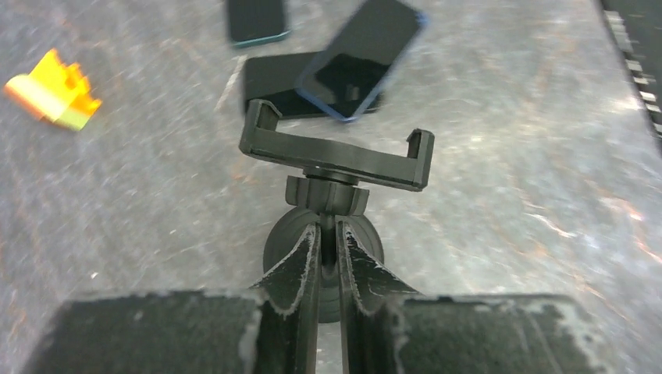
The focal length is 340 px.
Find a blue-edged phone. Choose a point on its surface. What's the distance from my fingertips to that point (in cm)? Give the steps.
Where the fingertips would meet: at (331, 230), depth ≈ 14.9 cm
Blue-edged phone: at (254, 30), depth ≈ 36.7 cm
Forward = object depth − fingertip depth = 36.7 − 14.9 = 21.8 cm
Right of the fingertips ≈ -8.8 cm
Down from the fingertips ≈ -19.1 cm
Straight-line distance = √(forward² + right² + down²) = √(21.8² + (-8.8)² + (-19.1)²) = 30.3 cm
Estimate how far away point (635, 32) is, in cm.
33.1
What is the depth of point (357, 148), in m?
0.131
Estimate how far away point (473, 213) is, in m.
0.322
